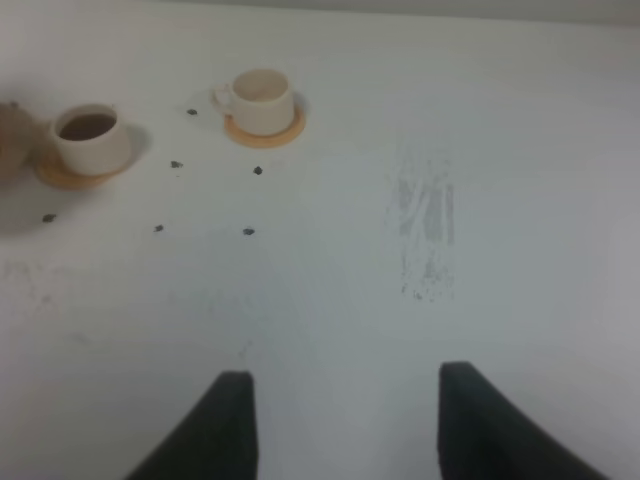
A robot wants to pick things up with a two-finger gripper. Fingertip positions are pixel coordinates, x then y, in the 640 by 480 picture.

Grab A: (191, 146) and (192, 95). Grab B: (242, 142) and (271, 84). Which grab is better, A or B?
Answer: B

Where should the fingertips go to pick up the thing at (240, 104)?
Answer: [[223, 120], [304, 114]]

